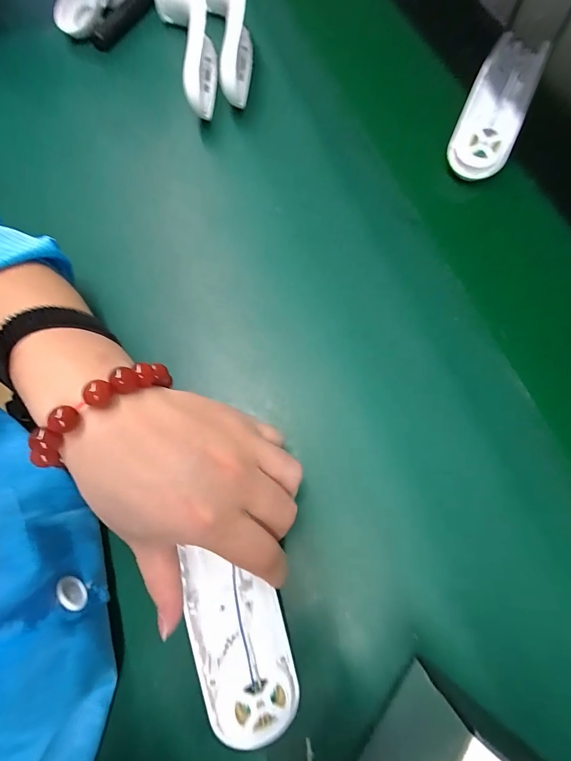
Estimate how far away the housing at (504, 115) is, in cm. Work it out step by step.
Edges: (521, 40), (465, 180)
Real size ≈ 15.1 cm
Size in the image = √((521 - 465)² + (180 - 40)²) = 151 px
Focal length ≈ 350 px
Distance from the camera = focal length × real size / size in the image = 350 × 15.1 / 151 = 35.0 cm
